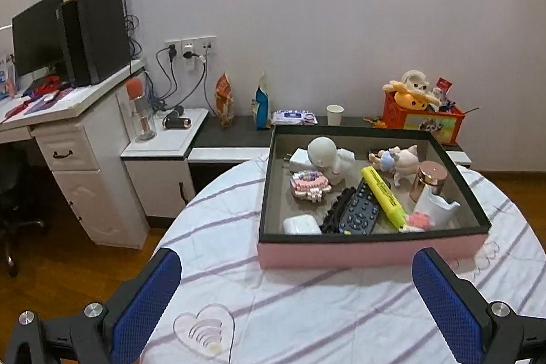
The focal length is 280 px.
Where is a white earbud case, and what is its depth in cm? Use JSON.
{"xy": [301, 225], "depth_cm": 33.0}
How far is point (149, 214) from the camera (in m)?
1.196
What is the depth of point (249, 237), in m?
0.342
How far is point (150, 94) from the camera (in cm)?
119.9
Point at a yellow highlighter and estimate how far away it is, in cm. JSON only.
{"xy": [385, 196], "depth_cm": 35.7}
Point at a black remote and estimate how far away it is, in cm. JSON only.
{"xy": [358, 214], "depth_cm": 35.2}
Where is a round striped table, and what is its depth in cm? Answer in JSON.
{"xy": [346, 348], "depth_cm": 22.9}
